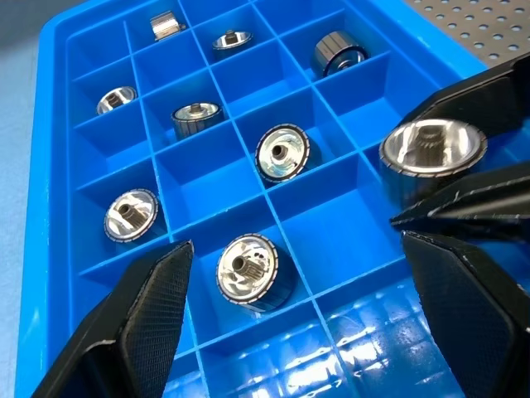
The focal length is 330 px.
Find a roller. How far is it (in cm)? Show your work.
Location: (433, 149)
Edges: (382, 178), (475, 126)
Apparent size = √((475 − 382)² + (178 − 126)²) = 107 px
Actual size ≈ 3.9 cm
Depth = focal length × actual size / apparent size = 330 × 3.9 / 107 = 12.0 cm
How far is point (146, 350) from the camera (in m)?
0.07
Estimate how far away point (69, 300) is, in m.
0.15
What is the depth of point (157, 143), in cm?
20.8
